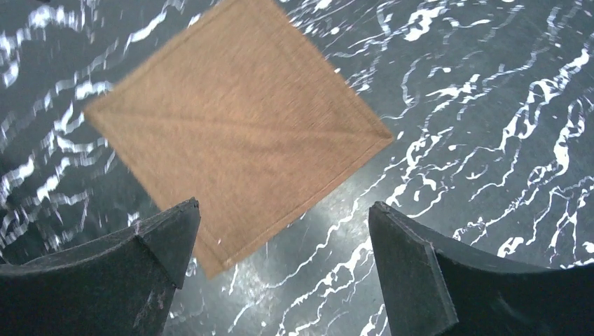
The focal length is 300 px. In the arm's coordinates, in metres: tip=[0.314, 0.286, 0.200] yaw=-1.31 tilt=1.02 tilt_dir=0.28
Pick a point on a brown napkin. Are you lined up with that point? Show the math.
Brown napkin: at (236, 125)
Where the gripper would land if lowered straight down: (293, 212)
Error right in the image ≈ -0.064 m
Error up in the image ≈ 0.095 m
Image right, in the arm's axes = (cos(yaw), sin(yaw)) = (cos(-1.31), sin(-1.31)) = (0.258, -0.966)
Image up, in the arm's axes = (-sin(yaw), cos(yaw)) = (0.966, 0.258)
Move = error right × image right + error up × image up = -0.064 × (0.258, -0.966) + 0.095 × (0.966, 0.258) = (0.075, 0.086) m
New position = tip + move = (0.314, 0.286) + (0.075, 0.086) = (0.389, 0.372) m
Length of the move = √(0.075² + 0.086²) = 0.114 m
Lined up (within 0.02 m)? 0.114 ≥ 0.02, so no
